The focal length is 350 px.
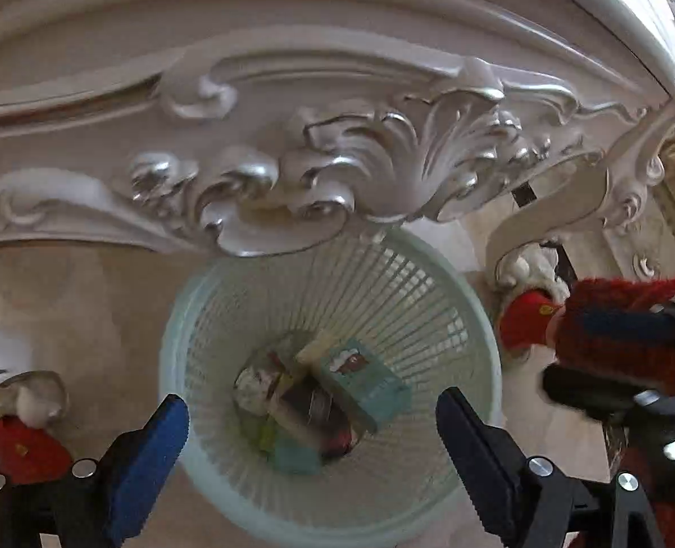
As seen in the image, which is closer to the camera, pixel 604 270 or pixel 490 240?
pixel 490 240

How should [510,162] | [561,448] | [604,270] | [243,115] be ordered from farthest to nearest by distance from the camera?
1. [604,270]
2. [561,448]
3. [510,162]
4. [243,115]

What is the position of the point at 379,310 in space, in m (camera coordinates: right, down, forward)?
(0.041, 0.035, 0.339)

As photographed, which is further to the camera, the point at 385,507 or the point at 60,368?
the point at 60,368

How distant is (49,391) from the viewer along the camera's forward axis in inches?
10.86

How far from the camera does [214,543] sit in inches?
12.36

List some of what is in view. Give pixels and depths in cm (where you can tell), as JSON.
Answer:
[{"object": "pale green lattice basket", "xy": [479, 331], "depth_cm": 26.4}, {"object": "white carved table apron", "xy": [312, 166], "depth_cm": 13.9}, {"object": "teal box", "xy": [360, 376]}]

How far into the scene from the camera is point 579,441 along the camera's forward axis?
1.686ft

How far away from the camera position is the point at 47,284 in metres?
0.385

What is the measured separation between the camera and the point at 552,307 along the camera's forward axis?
17.20 inches

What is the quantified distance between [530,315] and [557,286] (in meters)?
0.091

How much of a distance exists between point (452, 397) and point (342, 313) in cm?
26.5

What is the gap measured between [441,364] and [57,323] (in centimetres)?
49.1

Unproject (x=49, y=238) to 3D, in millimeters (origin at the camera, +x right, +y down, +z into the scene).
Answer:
(-130, -20, 118)

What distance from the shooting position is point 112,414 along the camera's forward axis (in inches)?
13.62

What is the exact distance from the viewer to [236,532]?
12.93 inches

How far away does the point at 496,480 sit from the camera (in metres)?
0.069

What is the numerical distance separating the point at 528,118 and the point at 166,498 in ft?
1.660
